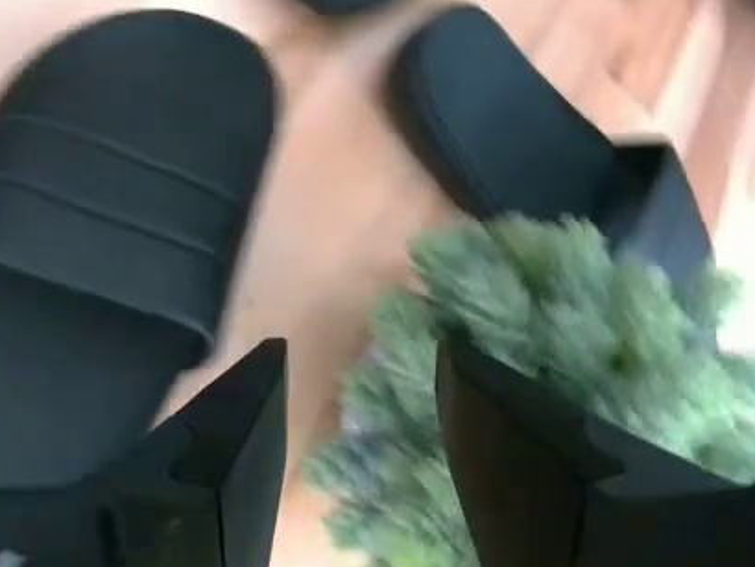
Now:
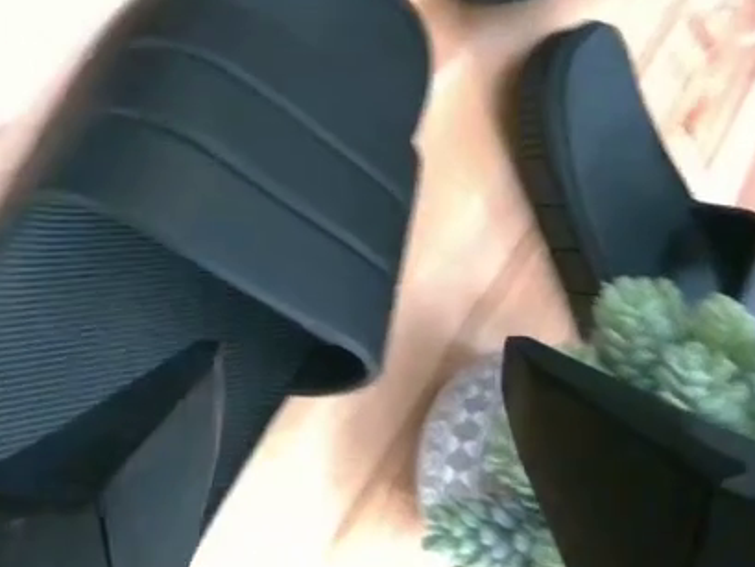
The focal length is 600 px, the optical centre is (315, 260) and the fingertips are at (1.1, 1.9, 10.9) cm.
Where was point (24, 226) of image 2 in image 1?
out of view
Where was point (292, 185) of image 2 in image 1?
[127, 204]
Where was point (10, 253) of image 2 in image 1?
out of view
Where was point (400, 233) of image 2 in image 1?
[240, 226]
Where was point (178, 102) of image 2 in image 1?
[24, 159]
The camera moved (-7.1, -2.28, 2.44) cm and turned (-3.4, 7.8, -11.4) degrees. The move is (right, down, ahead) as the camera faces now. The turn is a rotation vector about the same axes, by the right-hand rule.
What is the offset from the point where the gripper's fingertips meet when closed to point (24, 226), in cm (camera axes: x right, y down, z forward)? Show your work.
Same point in image 1: out of view, so can't triangulate
Depth by eye ≈ 13.7 cm
Right of the camera = (x - centre x) · depth / focal length = (24 - 315) · 13.7 / 600 = -6.6 cm
Down from the camera = (y - centre y) · depth / focal length = (226 - 260) · 13.7 / 600 = -0.8 cm
Offset = (right, down, depth) - fingertips = (-6.6, -0.8, 13.7) - (1.1, 1.9, 10.9) = (-7.7, -2.7, 2.8) cm
Between the fingers? no
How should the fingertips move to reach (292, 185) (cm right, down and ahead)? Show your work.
Same point in image 1: (127, 204)
Lens distortion: small
Without the rotation = (127, 204) rotated by (3.4, -7.8, 11.4) degrees = (51, 117)
Disparity in x = 51 - 292 = -241 px
Pixels from centre = 51 - 315 = -264 px
Depth = (focal length · move right - pixels from centre · move ahead) / disparity = (600 · (-7.1) - (-264) · 2.44) / (-241) = (-4260 - (-644.16)) / (-241) = -3615.84 / (-241) = 15.0 cm
Right of the camera = (x - centre x) · depth / focal length = (292 - 315) · 15.0 / 600 = -0.6 cm
Down from the camera = (y - centre y) · depth / focal length = (185 - 260) · 15.0 / 600 = -1.9 cm
Offset = (right, down, depth) - fingertips = (-0.6, -1.9, 15.0) - (1.1, 1.9, 10.9) = (-1.7, -3.8, 4.1) cm
Between the fingers? no
